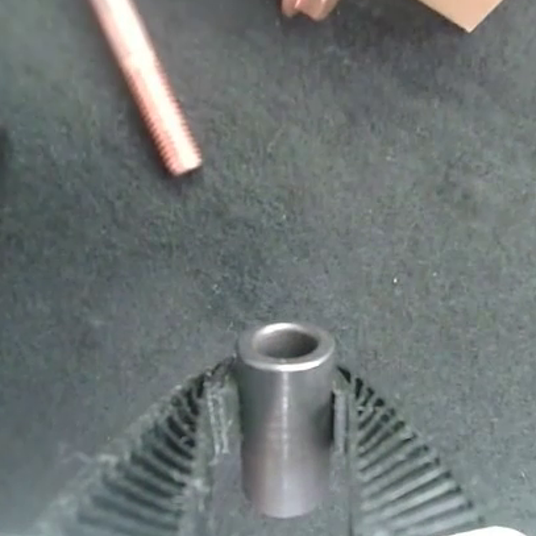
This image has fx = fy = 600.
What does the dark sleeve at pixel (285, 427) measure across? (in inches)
About 0.7 inches

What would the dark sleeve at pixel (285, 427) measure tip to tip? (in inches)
About 1.5 inches

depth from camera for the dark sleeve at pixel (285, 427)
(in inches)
About 4.5 inches

